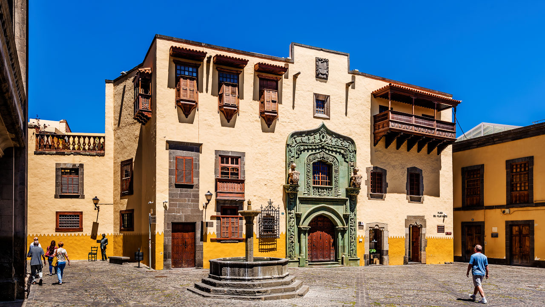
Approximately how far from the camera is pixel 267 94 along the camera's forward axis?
23.8 m

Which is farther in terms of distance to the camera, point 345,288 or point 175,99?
point 175,99

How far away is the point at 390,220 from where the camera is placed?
26.9 m

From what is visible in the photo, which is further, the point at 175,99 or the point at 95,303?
the point at 175,99

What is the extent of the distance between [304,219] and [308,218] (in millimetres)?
235

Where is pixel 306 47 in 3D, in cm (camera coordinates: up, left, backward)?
(576, -186, -2545)

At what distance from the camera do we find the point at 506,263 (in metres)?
27.8

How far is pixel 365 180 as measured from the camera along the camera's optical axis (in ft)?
86.7

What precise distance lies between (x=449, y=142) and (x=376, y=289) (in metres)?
15.3

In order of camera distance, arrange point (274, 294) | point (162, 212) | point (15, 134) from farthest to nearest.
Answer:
point (162, 212)
point (274, 294)
point (15, 134)

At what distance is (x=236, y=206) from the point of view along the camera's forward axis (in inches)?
901

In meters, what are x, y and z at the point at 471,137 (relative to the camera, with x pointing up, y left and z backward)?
(1.26, -15.29, -36.06)

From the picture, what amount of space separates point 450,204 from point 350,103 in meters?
9.43

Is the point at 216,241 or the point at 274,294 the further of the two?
the point at 216,241

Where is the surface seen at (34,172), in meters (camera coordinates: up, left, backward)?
(-0.99, 12.46, -24.61)

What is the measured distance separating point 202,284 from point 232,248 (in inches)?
294

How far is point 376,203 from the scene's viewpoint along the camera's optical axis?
26.6m

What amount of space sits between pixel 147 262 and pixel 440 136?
17774mm

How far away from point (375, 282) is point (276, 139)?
30.0ft

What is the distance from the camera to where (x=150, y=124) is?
22.5 metres

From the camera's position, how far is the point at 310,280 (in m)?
18.0

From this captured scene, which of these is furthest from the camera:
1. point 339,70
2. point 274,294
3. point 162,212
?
point 339,70
